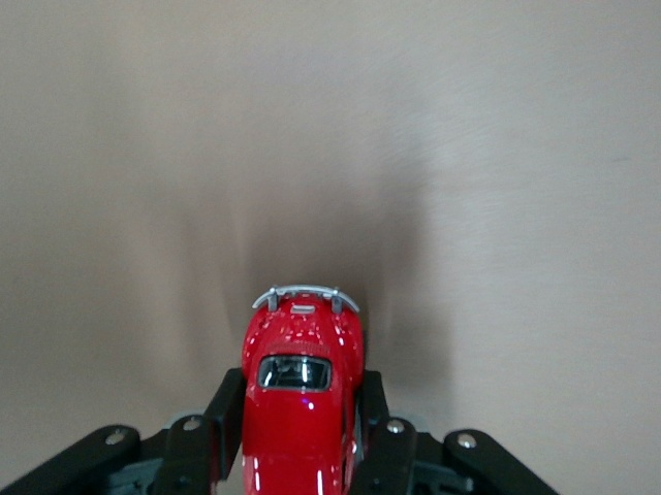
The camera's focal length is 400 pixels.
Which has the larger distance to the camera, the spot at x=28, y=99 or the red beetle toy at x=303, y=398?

The spot at x=28, y=99.

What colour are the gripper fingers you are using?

They are black.

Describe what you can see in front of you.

A shiny red toy car with a silver bumper is between two black gripper fingers at the bottom of the view. Behind it is a plain, pale greyish surface with a soft shadow and blurry reflections. Nothing else is lying on the surface.

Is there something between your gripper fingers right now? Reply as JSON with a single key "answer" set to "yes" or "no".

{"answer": "yes"}

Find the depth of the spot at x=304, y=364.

Depth: 5.1 in.

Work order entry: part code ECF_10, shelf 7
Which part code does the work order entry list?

Part code ECF_10

